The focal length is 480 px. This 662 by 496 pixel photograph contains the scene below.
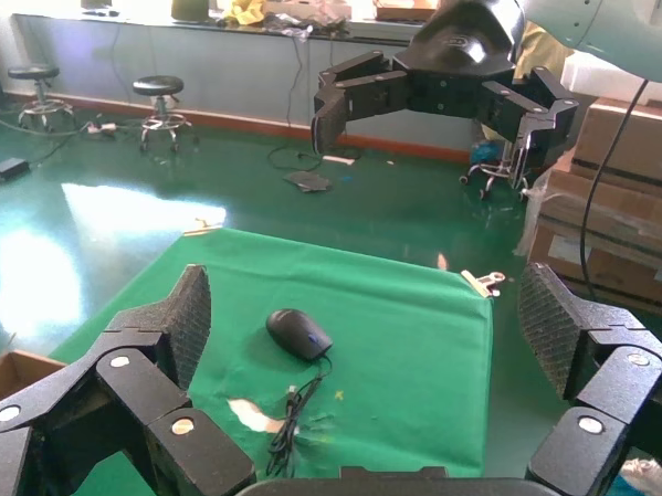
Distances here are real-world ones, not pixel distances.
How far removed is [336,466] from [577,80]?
1.79 metres

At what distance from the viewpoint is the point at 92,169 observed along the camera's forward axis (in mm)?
2761

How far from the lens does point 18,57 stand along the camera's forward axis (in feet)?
11.92

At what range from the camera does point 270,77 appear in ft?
10.43

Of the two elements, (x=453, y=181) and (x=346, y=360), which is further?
(x=453, y=181)

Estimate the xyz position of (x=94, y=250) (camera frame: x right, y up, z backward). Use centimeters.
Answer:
(-103.1, -1.0, -210.0)

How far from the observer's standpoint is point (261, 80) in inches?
126.34

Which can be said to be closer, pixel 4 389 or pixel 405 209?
pixel 4 389

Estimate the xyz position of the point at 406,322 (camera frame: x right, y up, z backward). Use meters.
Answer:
(0.120, -0.118, -0.765)

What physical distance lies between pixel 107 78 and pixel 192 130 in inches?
33.15

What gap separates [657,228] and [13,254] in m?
2.51

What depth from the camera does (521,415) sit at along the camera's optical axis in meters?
1.47

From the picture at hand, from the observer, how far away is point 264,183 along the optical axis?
8.930 ft

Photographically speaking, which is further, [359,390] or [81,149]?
[81,149]

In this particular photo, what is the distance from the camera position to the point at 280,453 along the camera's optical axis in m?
0.55

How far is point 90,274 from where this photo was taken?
6.434 ft

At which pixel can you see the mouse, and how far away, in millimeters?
[297, 334], 691 millimeters

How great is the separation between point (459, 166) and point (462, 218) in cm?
68.7
